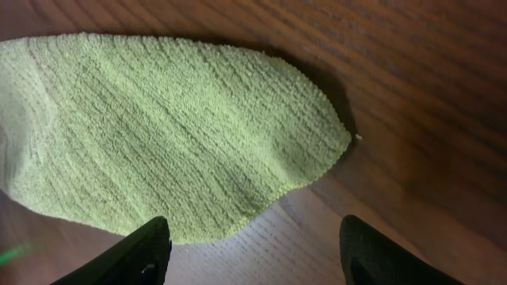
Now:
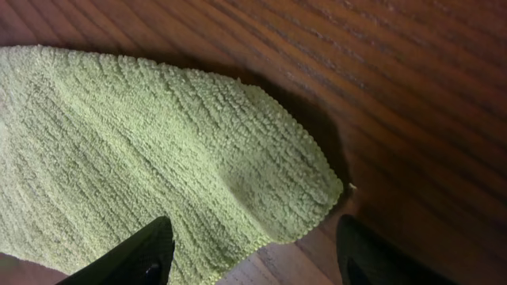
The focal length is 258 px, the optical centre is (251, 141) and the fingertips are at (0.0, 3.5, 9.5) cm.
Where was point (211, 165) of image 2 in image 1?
[242, 123]
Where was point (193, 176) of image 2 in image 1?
[224, 138]
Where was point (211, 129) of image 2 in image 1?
[243, 91]
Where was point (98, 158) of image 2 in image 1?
[139, 127]
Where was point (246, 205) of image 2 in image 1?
[271, 155]
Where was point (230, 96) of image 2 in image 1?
[257, 65]
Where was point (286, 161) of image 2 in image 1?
[305, 114]
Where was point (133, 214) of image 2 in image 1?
[170, 174]
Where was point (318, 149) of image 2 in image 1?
[330, 105]
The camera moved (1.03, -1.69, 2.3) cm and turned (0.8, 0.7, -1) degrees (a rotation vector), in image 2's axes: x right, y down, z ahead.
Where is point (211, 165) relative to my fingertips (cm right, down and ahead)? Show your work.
Match in image 1: (242, 123)
Lens distortion: small
Without the rotation = (242, 123) rotated by (-0.8, -0.7, 1) degrees = (239, 126)
Shift in y = 126 - 165 = -39 px
Pixels from centre = 126 - 141 = -15 px
Depth = (focal length * move down - pixels from centre * move ahead) / shift = (258 * (-1.69) - (-15) * 2.3) / (-39) = (-436.02 - (-34.5)) / (-39) = -401.52 / (-39) = 10.3 cm
Right of the camera = (x - centre x) * depth / focal length = (211 - 251) * 10.3 / 258 = -1.6 cm
Down from the camera = (y - centre y) * depth / focal length = (165 - 141) * 10.3 / 258 = 1.0 cm
From the fingertips = (right, down, depth) - fingertips = (-1.6, 1.0, 10.3) - (0.0, 3.5, 9.5) = (-1.6, -2.5, 0.8) cm
Between the fingers? no
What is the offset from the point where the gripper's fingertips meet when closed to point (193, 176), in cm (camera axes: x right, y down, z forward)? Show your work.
Match in image 1: (224, 138)
Lens distortion: small
Without the rotation = (224, 138) rotated by (-0.8, -0.7, 1) degrees = (221, 141)
Shift in y = 141 - 176 = -35 px
Pixels from centre = 141 - 141 = 0 px
Depth = (focal length * move down - pixels from centre * move ahead) / shift = (258 * (-1.69) - 0 * 2.3) / (-35) = (-436.02 - 0) / (-35) = -436.02 / (-35) = 12.5 cm
Right of the camera = (x - centre x) * depth / focal length = (193 - 251) * 12.5 / 258 = -2.8 cm
Down from the camera = (y - centre y) * depth / focal length = (176 - 141) * 12.5 / 258 = 1.7 cm
From the fingertips = (right, down, depth) - fingertips = (-2.8, 1.7, 12.5) - (0.0, 3.5, 9.5) = (-2.8, -1.8, 3.0) cm
Between the fingers? no
